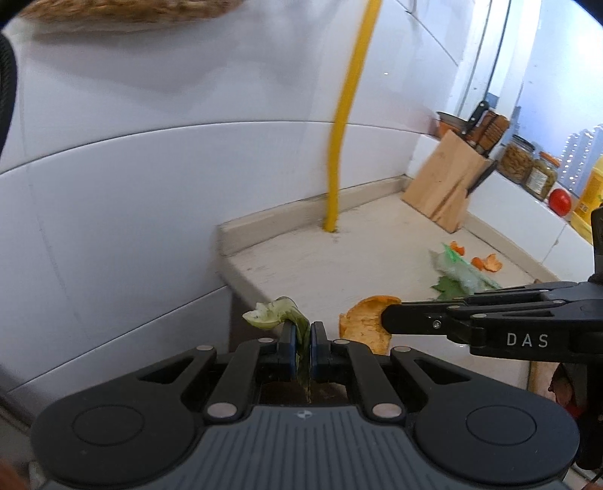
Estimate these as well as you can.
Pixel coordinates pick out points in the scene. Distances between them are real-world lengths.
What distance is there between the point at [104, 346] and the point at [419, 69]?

approximately 73.6 cm

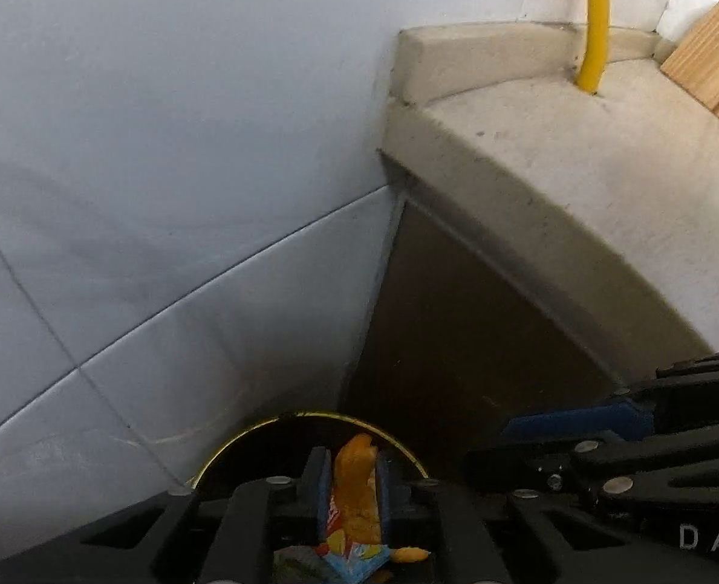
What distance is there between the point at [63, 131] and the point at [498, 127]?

approximately 20.6 cm

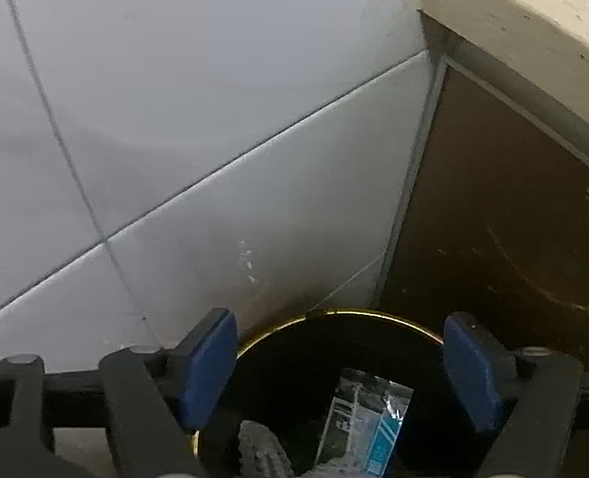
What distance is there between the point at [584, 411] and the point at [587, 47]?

approximately 18.9 cm

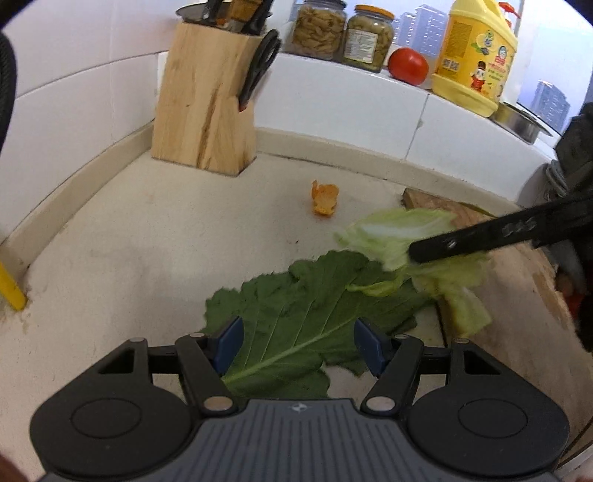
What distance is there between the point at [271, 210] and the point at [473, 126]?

approximately 37.0 cm

